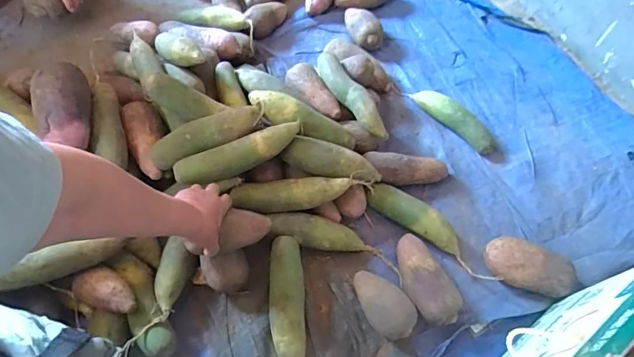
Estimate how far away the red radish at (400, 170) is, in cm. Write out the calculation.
Edges: (364, 157), (447, 168)
Real span ~ 16.5 cm
Span in the image = sqrt((447 - 364)**2 + (168 - 157)**2) = 84 px
Focal length ~ 420 px
Distance from the camera = focal length * real span / span in the image = 420 * 16.5 / 84 = 82.5 cm
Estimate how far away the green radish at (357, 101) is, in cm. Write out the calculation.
Edges: (317, 58), (388, 134)
Real span ~ 21.2 cm
Span in the image = sqrt((388 - 317)**2 + (134 - 58)**2) = 104 px
Distance from the camera = focal length * real span / span in the image = 420 * 21.2 / 104 = 85.6 cm
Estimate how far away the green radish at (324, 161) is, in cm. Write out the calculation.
Edges: (283, 150), (381, 178)
Real span ~ 18.7 cm
Span in the image = sqrt((381 - 283)**2 + (178 - 150)**2) = 102 px
Distance from the camera = focal length * real span / span in the image = 420 * 18.7 / 102 = 77.0 cm
